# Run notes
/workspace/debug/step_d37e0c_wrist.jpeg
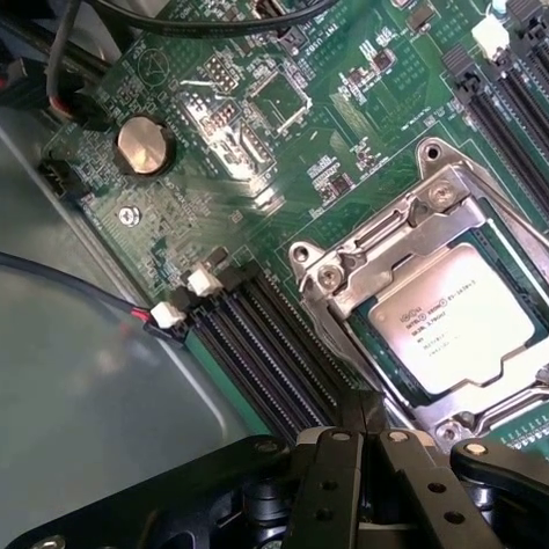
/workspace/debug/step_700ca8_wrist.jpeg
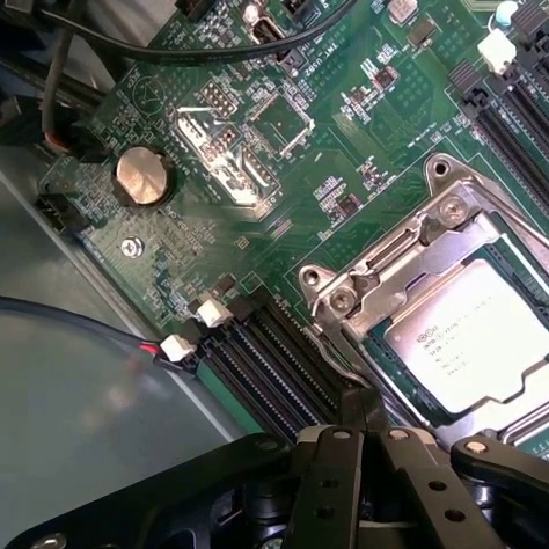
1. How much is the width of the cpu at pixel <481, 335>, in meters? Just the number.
0.042
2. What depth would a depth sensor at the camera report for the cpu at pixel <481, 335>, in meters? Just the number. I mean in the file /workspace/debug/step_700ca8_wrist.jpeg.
0.144
